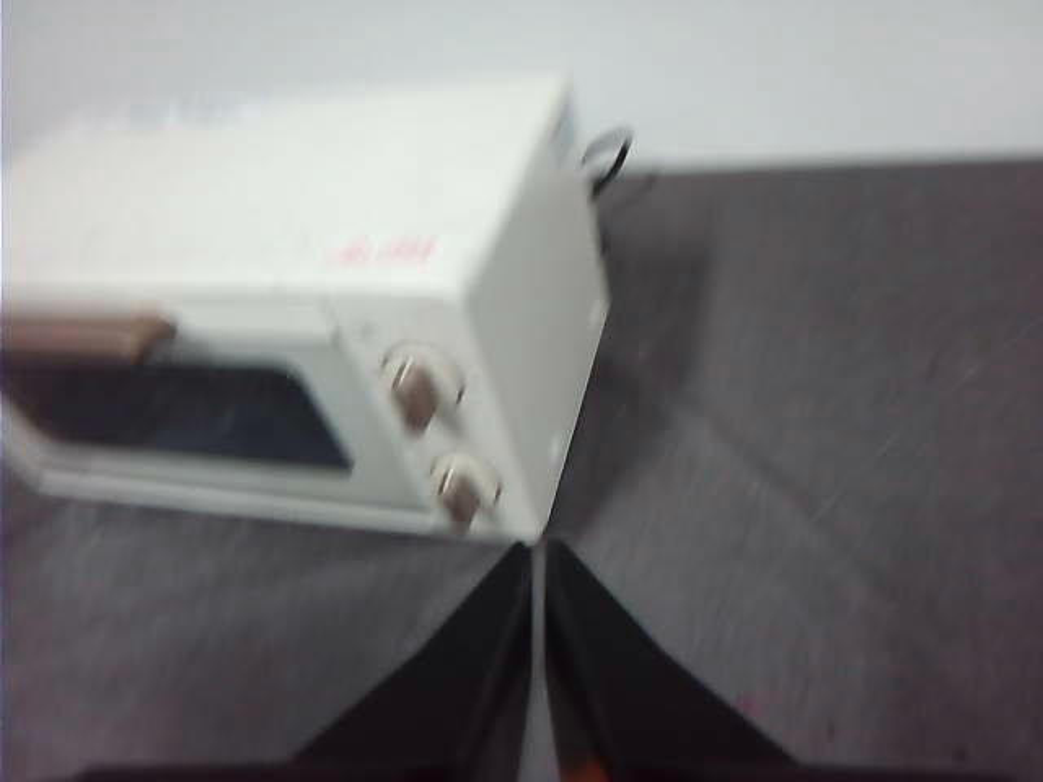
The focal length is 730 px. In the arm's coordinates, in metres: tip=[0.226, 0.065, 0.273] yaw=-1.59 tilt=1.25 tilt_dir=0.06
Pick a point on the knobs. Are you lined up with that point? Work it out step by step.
Knobs: pixel (418, 386)
Spot straight below the gripper: below the picture
Offset right in the picture ≈ -0.070 m
Offset up in the picture ≈ 0.160 m
Picture right, in the arm's axes = (cos(yaw), sin(yaw)) = (cos(-1.59), sin(-1.59)) = (-0.019, -1.000)
Picture up, in the arm's axes = (-sin(yaw), cos(yaw)) = (1.000, -0.019)
Move = offset right * picture right + offset up * picture up = -0.070 * (-0.019, -1.000) + 0.160 * (1.000, -0.019) = (0.161, 0.067) m
New position = tip + move = (0.226, 0.065) + (0.161, 0.067) = (0.387, 0.132) m
Distance to move = sqrt(0.161^2 + 0.067^2) = 0.174 m
Lined up (within 0.02 m)? 0.174 >= 0.02, so no
